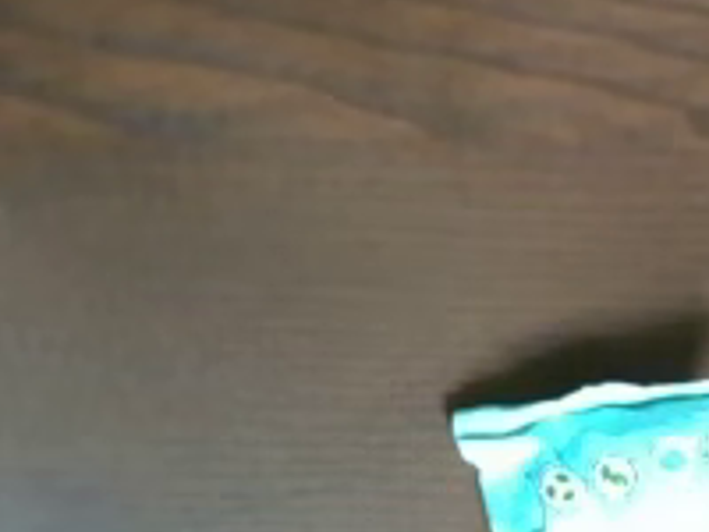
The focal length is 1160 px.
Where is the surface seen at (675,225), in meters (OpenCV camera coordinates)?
(0.092, -0.011, 0.349)

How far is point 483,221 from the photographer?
1.097 ft

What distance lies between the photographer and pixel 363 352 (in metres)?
0.323

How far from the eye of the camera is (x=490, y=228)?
0.335 meters

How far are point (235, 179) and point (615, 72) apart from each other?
11.5 centimetres

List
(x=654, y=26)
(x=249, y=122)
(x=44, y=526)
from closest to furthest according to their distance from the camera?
(x=44, y=526)
(x=249, y=122)
(x=654, y=26)

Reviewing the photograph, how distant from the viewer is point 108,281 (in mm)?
306

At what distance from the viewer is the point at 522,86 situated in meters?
0.339

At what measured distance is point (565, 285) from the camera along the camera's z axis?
1.114ft

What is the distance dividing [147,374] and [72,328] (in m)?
0.024

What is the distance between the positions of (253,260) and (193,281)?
0.018 metres

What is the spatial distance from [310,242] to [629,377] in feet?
0.336

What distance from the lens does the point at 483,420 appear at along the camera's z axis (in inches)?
12.80

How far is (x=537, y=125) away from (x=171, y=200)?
0.349 ft

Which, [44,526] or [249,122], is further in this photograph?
[249,122]

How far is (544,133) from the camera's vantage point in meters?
0.340

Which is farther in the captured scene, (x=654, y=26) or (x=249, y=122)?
(x=654, y=26)

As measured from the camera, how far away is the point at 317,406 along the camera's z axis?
1.047ft

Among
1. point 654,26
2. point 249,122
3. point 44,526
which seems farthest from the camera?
point 654,26

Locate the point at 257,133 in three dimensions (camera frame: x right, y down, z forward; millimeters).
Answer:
(-27, -36, 319)

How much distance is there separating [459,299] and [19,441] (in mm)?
128

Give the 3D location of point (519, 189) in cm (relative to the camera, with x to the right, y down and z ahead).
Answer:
(4.5, -2.1, 33.8)
